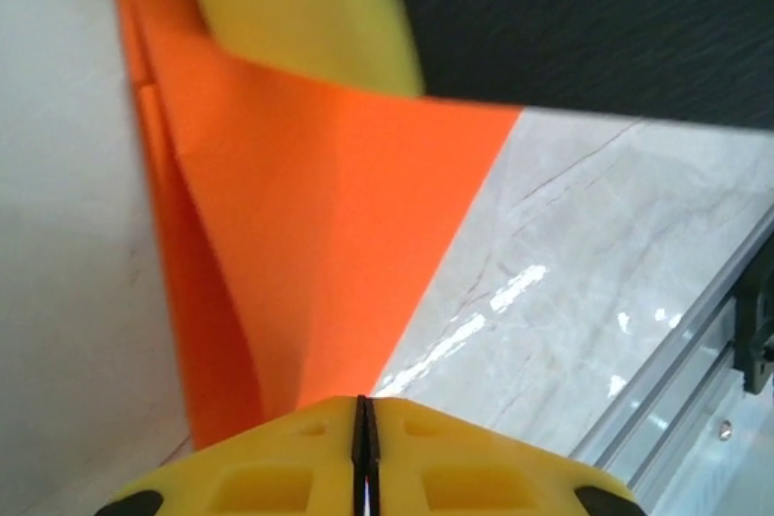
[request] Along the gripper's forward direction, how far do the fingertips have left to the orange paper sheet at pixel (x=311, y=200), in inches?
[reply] The approach depth from the fingertips to the orange paper sheet at pixel (x=311, y=200) is about 1 inch.
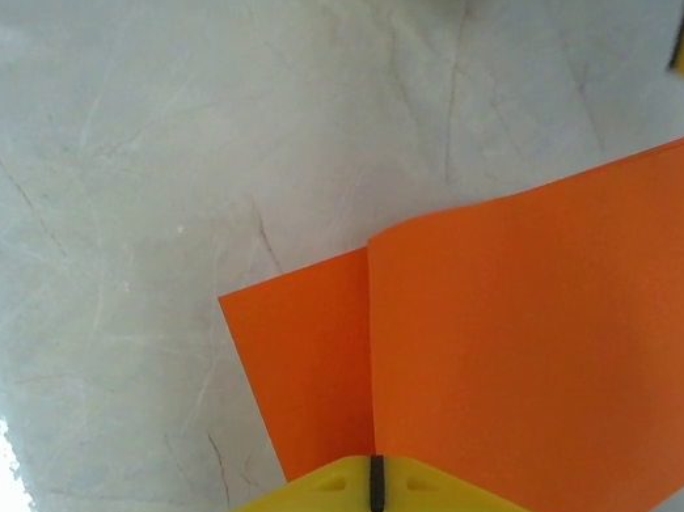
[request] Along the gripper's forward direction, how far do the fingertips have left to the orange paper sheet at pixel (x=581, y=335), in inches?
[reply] The approach depth from the fingertips to the orange paper sheet at pixel (x=581, y=335) is about 2 inches.
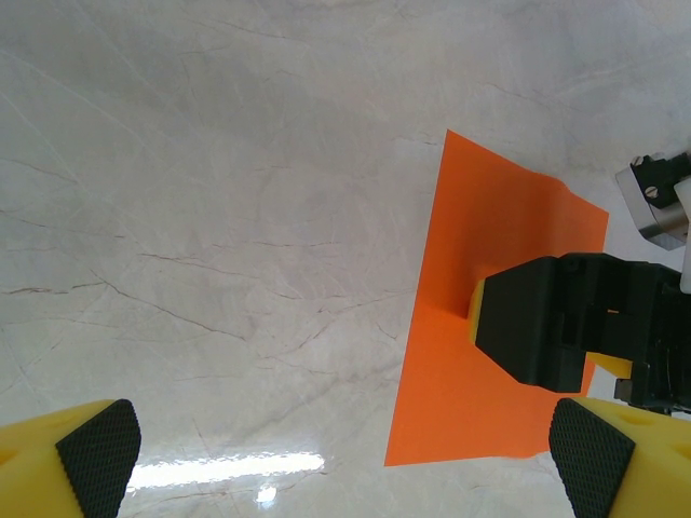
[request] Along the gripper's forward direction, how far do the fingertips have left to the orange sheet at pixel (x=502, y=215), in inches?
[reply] The approach depth from the fingertips to the orange sheet at pixel (x=502, y=215) is about 7 inches.
